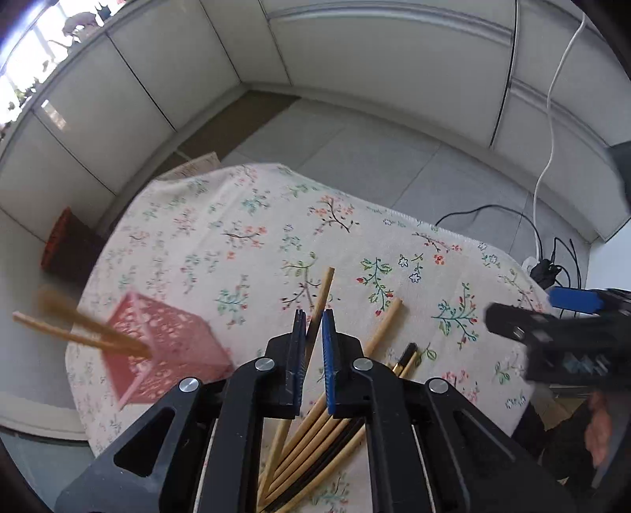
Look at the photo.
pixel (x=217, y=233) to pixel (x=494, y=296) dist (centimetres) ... 31.0
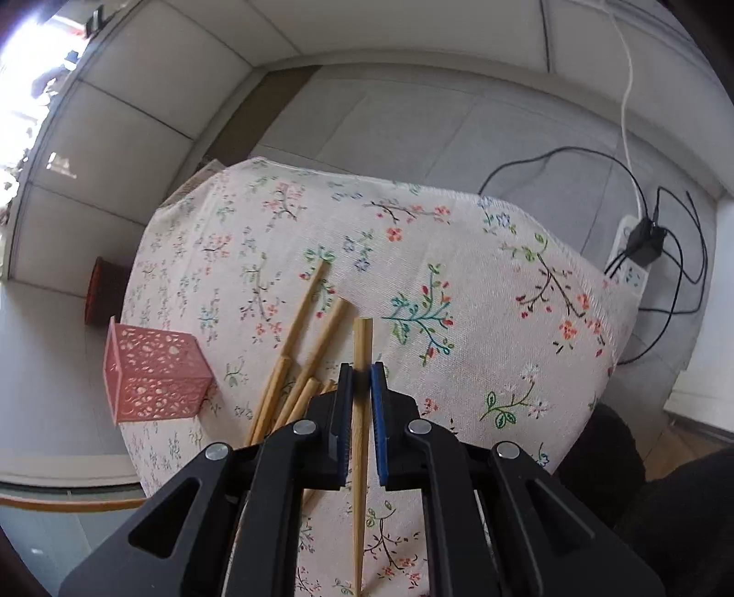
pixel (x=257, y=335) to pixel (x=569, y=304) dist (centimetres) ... 22.3
